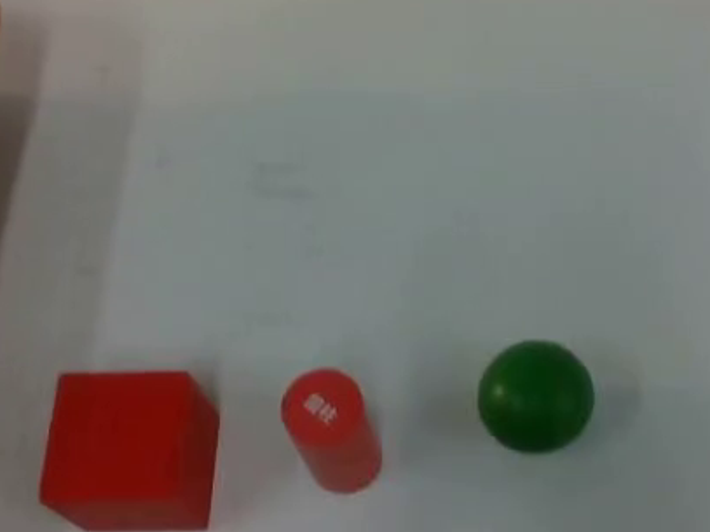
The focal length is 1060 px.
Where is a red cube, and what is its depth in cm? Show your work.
Pixel: (131, 435)
Edges: (47, 450), (215, 450)
Span in the image = 215 - 47 = 168 px
Physical span ≈ 6.3 cm
Distance from the camera = focal length · physical span / span in the image = 1060 · 6.3 / 168 = 39.8 cm
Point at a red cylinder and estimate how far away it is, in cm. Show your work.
Pixel: (325, 421)
Edges: (297, 449), (366, 414)
Span in the image = √((366 - 297)² + (449 - 414)²) = 77 px
Physical span ≈ 2.7 cm
Distance from the camera = focal length · physical span / span in the image = 1060 · 2.7 / 77 = 37.2 cm
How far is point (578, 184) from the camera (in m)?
0.474
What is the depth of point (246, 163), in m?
0.488
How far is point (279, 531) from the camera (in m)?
0.414
